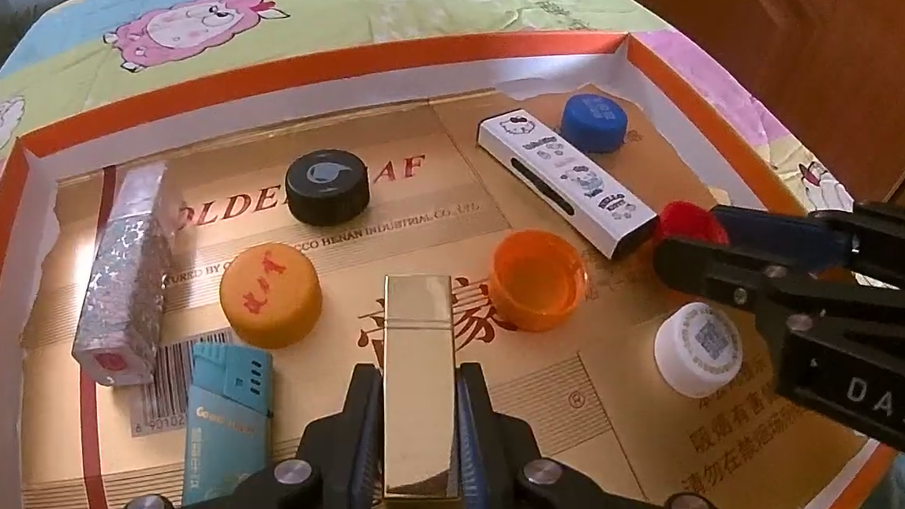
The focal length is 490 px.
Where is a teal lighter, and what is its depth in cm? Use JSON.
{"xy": [227, 416], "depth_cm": 10.6}
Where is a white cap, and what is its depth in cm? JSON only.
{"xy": [699, 348], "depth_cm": 12.8}
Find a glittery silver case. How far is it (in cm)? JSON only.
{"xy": [131, 271], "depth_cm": 12.4}
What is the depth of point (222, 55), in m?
0.245
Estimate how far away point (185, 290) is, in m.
0.145
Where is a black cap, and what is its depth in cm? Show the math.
Pixel: (327, 185)
Endpoints: (285, 192), (369, 183)
Apparent size = √((369 - 285)² + (192 - 183)²) = 84 px
Real size ≈ 2.9 cm
Depth = focal length · real size / apparent size = 490 · 2.9 / 84 = 16.9 cm
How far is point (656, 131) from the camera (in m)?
0.210
